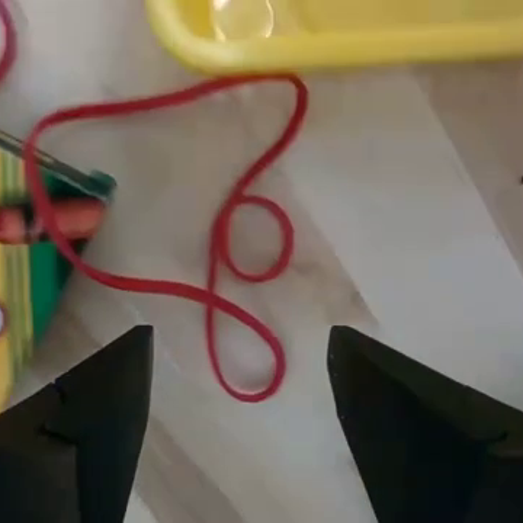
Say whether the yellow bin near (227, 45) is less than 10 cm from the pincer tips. yes
